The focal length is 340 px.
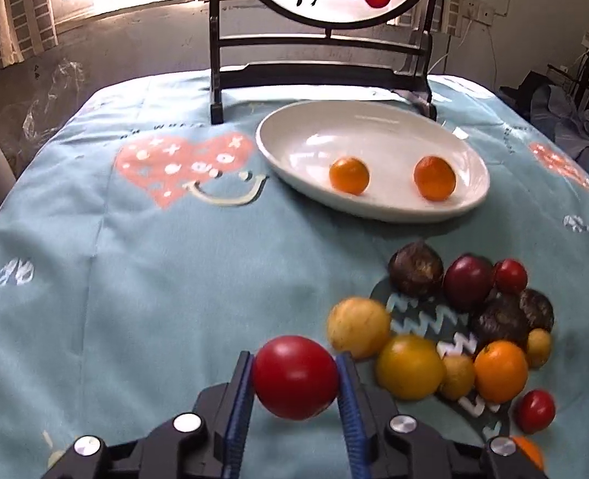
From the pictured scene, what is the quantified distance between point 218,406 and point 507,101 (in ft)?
5.020

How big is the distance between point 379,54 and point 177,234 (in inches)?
44.97

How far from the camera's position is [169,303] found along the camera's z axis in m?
0.213

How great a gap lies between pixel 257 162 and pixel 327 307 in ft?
0.611

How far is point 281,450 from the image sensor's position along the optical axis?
15.3cm

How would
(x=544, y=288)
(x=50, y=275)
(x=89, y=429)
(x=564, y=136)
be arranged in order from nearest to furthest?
(x=89, y=429)
(x=50, y=275)
(x=544, y=288)
(x=564, y=136)

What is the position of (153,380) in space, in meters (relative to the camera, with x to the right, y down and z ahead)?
(-0.085, 0.082, 0.175)

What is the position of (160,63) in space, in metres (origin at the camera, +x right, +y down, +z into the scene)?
(-0.434, -0.590, 0.938)

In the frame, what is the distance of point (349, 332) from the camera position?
0.183 m

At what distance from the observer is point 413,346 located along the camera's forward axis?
17.1 centimetres

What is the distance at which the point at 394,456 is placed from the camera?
0.203ft

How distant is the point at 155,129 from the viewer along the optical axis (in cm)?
40.7

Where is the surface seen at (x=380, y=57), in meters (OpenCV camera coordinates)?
(0.313, -0.679, 1.090)

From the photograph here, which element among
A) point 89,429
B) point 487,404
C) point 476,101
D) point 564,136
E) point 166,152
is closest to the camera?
point 89,429

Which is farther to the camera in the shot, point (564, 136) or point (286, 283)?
point (564, 136)

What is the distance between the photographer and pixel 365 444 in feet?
0.213

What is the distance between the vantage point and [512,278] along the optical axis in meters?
0.231

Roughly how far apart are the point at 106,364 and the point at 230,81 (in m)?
0.433

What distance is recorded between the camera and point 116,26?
804 mm

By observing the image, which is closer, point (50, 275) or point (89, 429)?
point (89, 429)

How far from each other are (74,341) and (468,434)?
0.262m

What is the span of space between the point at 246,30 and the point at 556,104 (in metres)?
1.149

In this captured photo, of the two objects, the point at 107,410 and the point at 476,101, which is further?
the point at 476,101
